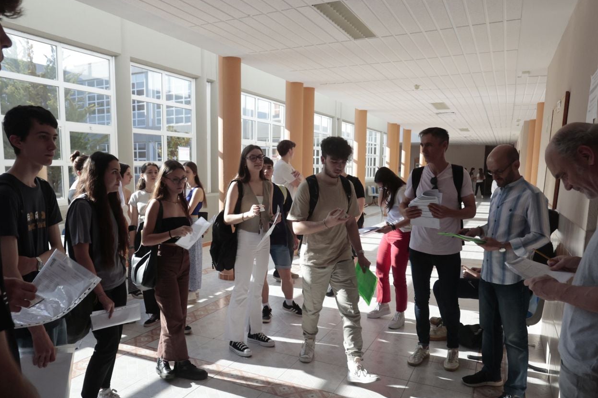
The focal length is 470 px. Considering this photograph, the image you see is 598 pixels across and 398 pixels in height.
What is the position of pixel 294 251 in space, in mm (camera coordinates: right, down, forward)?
(-63, 596, 5254)

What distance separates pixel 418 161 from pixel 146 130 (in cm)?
2621

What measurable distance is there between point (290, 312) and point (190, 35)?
13.5 feet

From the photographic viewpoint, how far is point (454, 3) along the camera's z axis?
17.8ft

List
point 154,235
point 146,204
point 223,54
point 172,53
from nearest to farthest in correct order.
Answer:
point 154,235
point 146,204
point 223,54
point 172,53

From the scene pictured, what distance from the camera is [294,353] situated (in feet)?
13.1

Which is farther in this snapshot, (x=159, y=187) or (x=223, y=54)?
(x=223, y=54)

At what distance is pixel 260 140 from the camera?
50.2ft

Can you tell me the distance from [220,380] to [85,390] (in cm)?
102

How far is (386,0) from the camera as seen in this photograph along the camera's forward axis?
5351 mm

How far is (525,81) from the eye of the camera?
33.0 feet

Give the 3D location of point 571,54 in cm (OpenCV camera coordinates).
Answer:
(275, -145, 519)

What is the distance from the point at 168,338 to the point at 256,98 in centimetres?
1216

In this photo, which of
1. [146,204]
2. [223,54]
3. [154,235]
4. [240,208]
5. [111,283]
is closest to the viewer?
[111,283]

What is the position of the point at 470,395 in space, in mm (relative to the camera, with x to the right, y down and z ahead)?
(1219, 1409, 3348)

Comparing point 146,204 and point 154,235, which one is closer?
point 154,235

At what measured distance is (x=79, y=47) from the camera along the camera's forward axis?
8457 mm

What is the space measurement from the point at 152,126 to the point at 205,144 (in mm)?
1571

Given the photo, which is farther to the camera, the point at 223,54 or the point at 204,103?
the point at 204,103

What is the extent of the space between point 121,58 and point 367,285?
7453 mm

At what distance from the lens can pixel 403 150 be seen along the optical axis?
23.6 meters

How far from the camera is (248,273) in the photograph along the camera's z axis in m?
4.00

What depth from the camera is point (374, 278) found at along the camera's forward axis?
4002mm
